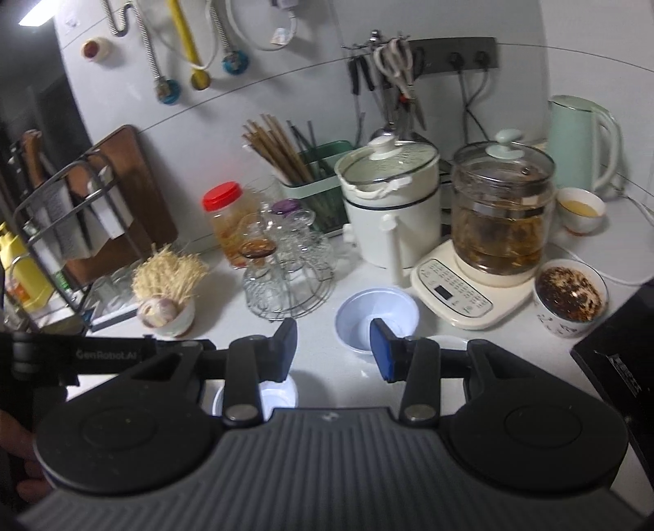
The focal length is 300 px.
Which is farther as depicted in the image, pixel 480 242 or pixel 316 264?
pixel 316 264

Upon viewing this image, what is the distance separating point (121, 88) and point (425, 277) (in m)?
0.715

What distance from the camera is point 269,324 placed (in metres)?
0.493

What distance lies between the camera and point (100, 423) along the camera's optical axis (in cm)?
4.0

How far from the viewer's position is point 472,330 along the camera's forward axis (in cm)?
38.6

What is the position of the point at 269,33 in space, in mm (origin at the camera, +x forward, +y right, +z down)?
(484, -124, -439)

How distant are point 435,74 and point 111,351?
2.472 feet

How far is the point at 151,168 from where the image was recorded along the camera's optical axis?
0.573m

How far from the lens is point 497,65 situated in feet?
1.947

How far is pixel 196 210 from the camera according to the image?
26.00 inches

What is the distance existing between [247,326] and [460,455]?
49.7 centimetres

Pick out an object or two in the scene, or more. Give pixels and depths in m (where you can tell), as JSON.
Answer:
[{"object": "small plate", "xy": [450, 341]}, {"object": "glass rack", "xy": [286, 282]}, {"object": "white pot", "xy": [388, 213], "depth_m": 0.446}, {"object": "red-lidded jar", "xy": [227, 221], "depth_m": 0.596}, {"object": "garlic bowl", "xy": [164, 311], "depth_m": 0.444}, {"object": "filled bowl", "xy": [570, 296], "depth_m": 0.349}]

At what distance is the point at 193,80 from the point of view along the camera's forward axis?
19.63 inches

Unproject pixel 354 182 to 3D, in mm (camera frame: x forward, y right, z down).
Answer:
(448, 35, -103)

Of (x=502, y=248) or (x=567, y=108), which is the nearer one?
(x=502, y=248)

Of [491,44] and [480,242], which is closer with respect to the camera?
[480,242]

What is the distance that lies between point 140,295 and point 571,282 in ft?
2.454

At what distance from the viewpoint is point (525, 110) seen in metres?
0.676
